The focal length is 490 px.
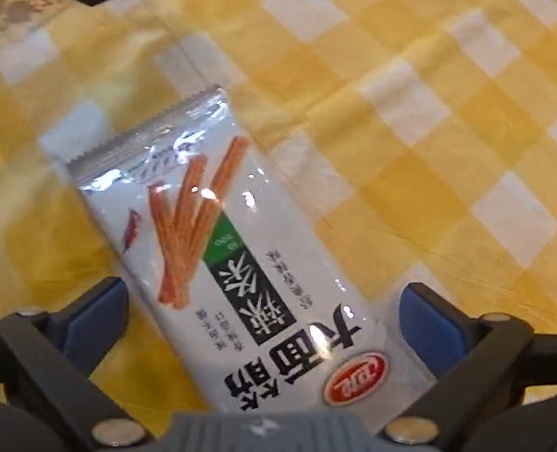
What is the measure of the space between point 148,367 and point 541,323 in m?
0.134

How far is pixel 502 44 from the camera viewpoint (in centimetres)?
20.1

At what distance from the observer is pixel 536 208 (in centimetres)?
17.4

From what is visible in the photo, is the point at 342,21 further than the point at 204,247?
Yes

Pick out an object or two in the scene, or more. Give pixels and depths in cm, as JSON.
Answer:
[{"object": "white spicy-stick packet", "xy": [235, 247], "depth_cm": 15.1}]

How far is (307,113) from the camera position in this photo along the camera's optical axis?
183 mm

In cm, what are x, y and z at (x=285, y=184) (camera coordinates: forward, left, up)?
(17.2, -0.2, 1.4)

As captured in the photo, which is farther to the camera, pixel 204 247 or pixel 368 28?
pixel 368 28

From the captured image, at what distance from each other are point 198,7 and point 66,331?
15.5 cm

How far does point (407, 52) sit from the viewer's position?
19.6 cm

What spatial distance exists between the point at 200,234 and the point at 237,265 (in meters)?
0.015

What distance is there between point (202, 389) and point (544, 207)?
13.9 cm

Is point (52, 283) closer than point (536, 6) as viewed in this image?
Yes

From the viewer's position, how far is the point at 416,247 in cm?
16.7

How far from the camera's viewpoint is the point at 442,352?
0.109 m

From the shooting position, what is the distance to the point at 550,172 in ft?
0.588

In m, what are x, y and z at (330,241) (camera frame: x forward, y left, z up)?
(0.166, -0.017, -0.005)

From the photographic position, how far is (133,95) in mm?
181
